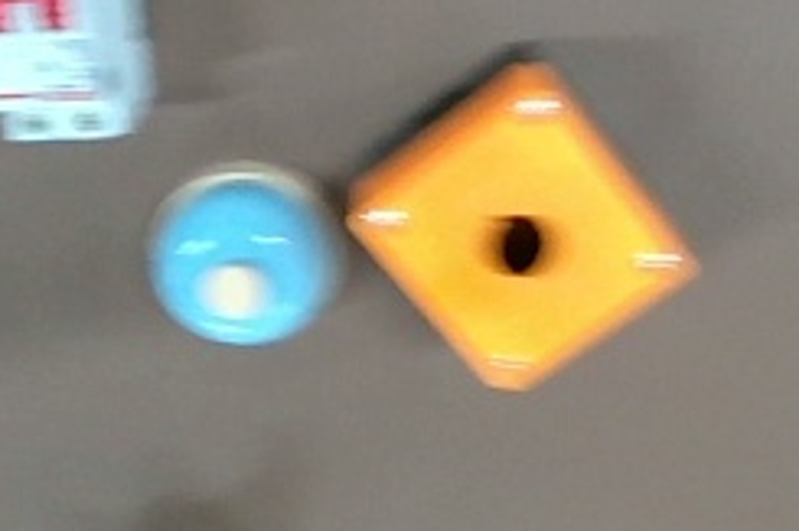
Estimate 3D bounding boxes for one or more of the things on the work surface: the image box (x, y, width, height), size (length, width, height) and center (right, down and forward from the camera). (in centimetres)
blue round object: [150, 163, 192, 182], [6.2, 5.7, 3.9], [-5.3, -0.8, 44.7] cm

